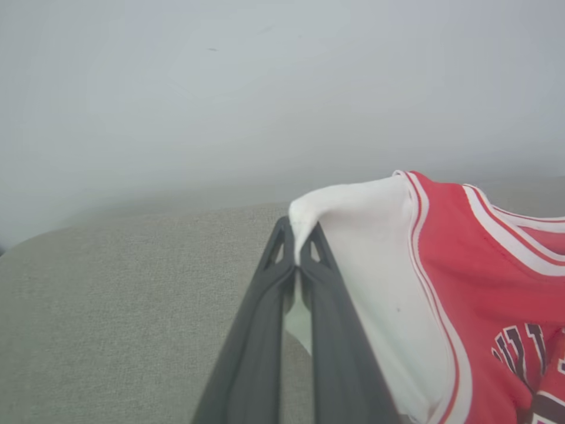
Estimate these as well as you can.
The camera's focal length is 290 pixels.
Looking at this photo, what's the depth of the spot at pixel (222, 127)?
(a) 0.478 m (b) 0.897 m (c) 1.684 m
(a)

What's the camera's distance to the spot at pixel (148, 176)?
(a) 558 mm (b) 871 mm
(a)

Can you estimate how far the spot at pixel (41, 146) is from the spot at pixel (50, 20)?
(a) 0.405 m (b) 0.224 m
(b)

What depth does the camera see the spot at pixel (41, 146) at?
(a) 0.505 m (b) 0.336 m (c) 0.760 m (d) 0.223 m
(a)

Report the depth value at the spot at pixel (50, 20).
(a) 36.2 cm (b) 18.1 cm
(a)

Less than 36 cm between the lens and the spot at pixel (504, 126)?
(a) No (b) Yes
(a)

